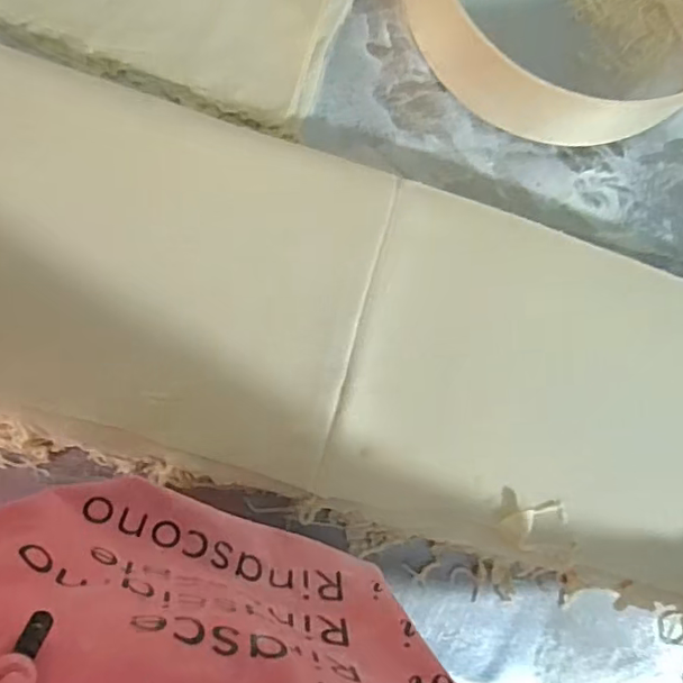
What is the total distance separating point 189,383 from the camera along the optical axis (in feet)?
1.50

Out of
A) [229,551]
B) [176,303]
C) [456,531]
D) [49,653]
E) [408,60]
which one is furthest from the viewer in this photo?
[408,60]

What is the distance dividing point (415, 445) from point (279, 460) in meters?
0.11

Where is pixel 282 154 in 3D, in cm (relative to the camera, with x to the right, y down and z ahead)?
(-4.9, -14.2, 49.5)

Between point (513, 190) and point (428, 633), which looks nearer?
point (428, 633)

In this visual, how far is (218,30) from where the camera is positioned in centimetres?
52.0

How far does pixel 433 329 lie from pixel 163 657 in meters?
0.34

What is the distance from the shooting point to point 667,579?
1.766 feet

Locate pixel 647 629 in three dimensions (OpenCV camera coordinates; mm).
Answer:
(259, 250, 569)

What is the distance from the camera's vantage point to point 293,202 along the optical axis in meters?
0.48

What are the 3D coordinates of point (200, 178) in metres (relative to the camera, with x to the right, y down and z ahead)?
(-0.106, -0.118, 0.465)

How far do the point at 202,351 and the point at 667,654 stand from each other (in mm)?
478

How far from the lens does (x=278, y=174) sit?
19.11 inches

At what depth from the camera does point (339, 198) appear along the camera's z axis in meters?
0.49

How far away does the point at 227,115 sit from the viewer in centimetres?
51.9

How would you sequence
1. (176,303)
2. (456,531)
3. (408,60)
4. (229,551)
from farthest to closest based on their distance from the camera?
(408,60) → (456,531) → (176,303) → (229,551)

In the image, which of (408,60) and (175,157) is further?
(408,60)

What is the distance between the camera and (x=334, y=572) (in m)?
0.36

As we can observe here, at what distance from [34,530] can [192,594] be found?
0.08 metres

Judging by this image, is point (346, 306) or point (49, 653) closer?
point (49, 653)

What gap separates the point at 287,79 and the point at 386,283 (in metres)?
0.19

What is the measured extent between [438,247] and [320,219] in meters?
0.09

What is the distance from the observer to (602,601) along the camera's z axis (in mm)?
555
